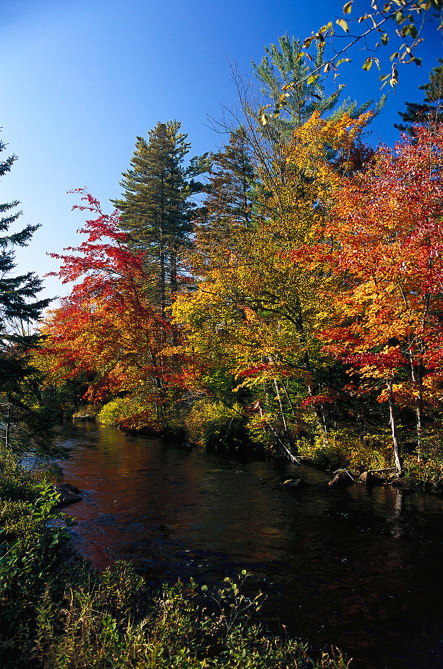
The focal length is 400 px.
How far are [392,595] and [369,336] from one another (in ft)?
24.4

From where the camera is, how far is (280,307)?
1688 cm

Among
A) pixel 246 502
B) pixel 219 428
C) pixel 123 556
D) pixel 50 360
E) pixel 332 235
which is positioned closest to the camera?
pixel 123 556

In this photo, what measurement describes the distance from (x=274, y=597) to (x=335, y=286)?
10.9m

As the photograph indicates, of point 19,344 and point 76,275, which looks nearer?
point 19,344

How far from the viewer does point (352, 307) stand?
13.1m

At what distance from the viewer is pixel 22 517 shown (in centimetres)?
627

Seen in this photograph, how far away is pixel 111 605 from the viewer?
444cm

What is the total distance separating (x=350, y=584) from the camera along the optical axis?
679 centimetres

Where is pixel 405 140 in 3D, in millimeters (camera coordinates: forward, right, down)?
(12201, 5599, -5924)

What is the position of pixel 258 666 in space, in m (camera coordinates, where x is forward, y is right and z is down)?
(3.50, 0.33, 2.91)

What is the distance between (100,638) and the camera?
3676 mm

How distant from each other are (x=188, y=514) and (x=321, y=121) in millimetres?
17389

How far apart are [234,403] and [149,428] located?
6844 millimetres

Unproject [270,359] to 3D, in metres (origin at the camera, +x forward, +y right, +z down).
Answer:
(16.19, 1.98, 0.99)

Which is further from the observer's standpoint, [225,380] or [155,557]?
[225,380]

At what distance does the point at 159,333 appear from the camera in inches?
923

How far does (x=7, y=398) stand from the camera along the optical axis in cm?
1179

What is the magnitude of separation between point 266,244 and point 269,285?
66.4 inches

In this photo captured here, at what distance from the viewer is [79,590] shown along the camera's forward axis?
4.50 metres

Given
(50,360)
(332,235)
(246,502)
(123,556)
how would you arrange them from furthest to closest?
(50,360), (332,235), (246,502), (123,556)

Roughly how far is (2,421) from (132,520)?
5.22m

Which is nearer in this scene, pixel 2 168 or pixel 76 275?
pixel 2 168
